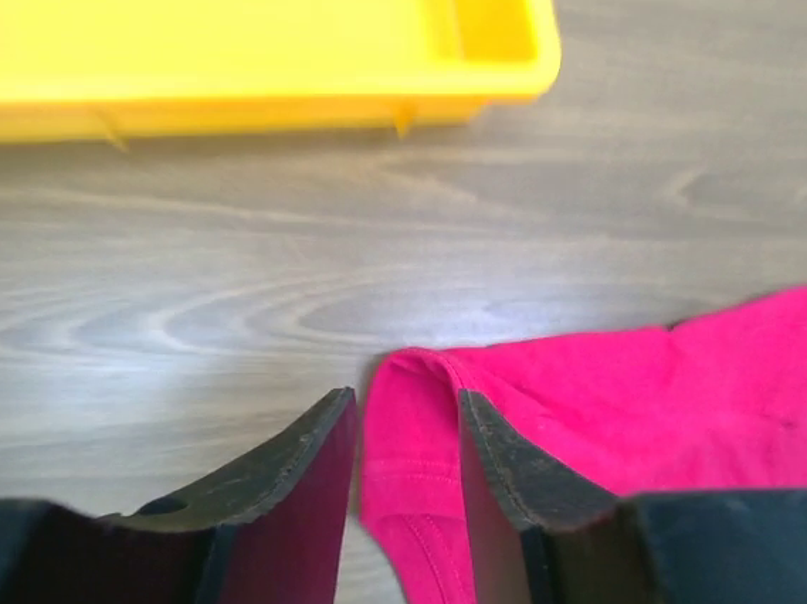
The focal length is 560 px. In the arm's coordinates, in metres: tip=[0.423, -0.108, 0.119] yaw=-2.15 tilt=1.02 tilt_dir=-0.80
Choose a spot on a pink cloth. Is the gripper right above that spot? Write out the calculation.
Pink cloth: pixel (753, 394)
Where the gripper would land: (334, 396)
Gap right in the picture ≈ 0.258 m
Gap up in the picture ≈ -0.003 m
Picture right, in the arm's axes = (cos(yaw), sin(yaw)) = (cos(-2.15), sin(-2.15)) = (-0.547, -0.837)
Picture up, in the arm's axes = (-sin(yaw), cos(yaw)) = (0.837, -0.547)
Move = gap right × picture right + gap up × picture up = 0.258 × (-0.547, -0.837) + (-0.003) × (0.837, -0.547) = (-0.144, -0.214) m
New position = tip + move = (0.423, -0.108) + (-0.144, -0.214) = (0.279, -0.322) m
Length of the move = √((-0.144)² + (-0.214)²) = 0.258 m
Lined up (within 0.02 m)? 0.258 ≥ 0.02, so no
